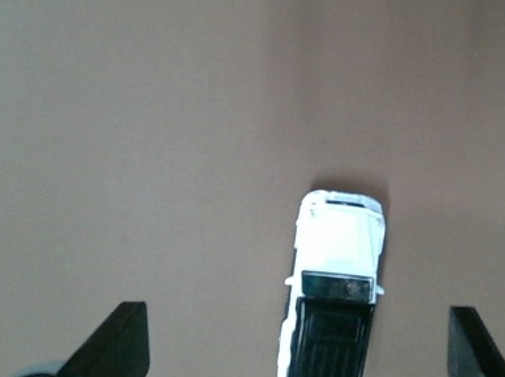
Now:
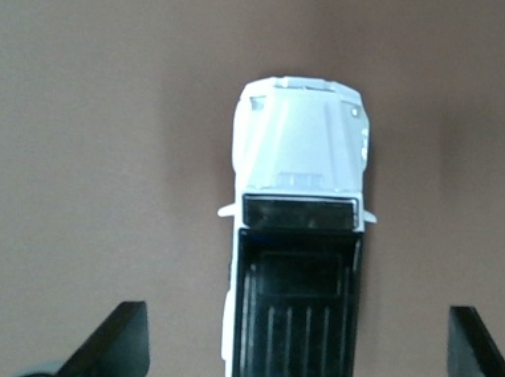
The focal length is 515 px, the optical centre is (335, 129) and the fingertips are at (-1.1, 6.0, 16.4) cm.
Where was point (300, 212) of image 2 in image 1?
[336, 285]
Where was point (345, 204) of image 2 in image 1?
[365, 281]
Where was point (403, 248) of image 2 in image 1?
[404, 299]
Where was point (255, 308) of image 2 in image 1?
[305, 344]
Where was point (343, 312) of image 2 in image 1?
[358, 351]
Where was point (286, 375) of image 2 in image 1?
out of view
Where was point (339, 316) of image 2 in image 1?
[355, 353]
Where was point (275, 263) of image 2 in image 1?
[319, 319]
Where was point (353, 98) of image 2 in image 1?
[376, 212]
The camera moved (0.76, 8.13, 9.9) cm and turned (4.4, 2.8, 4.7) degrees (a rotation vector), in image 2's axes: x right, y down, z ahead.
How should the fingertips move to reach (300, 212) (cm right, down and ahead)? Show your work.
In image 1: (336, 285)
Lens distortion: small
With the camera's turn undone = (336, 285) rotated by (-4.4, -2.8, -4.7) degrees = (325, 330)
Disparity in y = 330 - 212 = 118 px
Pixels from centre = 330 - 129 = 201 px
Depth = (focal length * move down - pixels from centre * move ahead) / disparity = (515 * 8.13 - 201 * 9.9) / 118 = (4186.95 - 1989.9) / 118 = 2197.05 / 118 = 18.6 cm
Right of the camera = (x - centre x) * depth / focal length = (300 - 335) * 18.6 / 515 = -1.3 cm
Down from the camera = (y - centre y) * depth / focal length = (212 - 129) * 18.6 / 515 = 3.0 cm
From the fingertips = (right, down, depth) - fingertips = (-1.3, 3.0, 18.6) - (-1.1, 6.0, 16.4) = (-0.2, -3.0, 2.2) cm
If I closed now, would that point be between the fingertips? no
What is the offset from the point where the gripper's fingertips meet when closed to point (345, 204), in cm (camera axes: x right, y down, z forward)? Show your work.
In image 1: (365, 281)
Lens distortion: small
With the camera's turn undone = (365, 281) rotated by (-4.4, -2.8, -4.7) degrees = (355, 323)
Disparity in y = 323 - 204 = 119 px
Pixels from centre = 323 - 129 = 194 px
Depth = (focal length * move down - pixels from centre * move ahead) / disparity = (515 * 8.13 - 194 * 9.9) / 119 = (4186.95 - 1920.6) / 119 = 2266.35 / 119 = 19.0 cm
Right of the camera = (x - centre x) * depth / focal length = (345 - 335) * 19.0 / 515 = 0.4 cm
Down from the camera = (y - centre y) * depth / focal length = (204 - 129) * 19.0 / 515 = 2.8 cm
From the fingertips = (right, down, depth) - fingertips = (0.4, 2.8, 19.0) - (-1.1, 6.0, 16.4) = (1.5, -3.2, 2.6) cm
If I closed now, would that point be between the fingertips? no
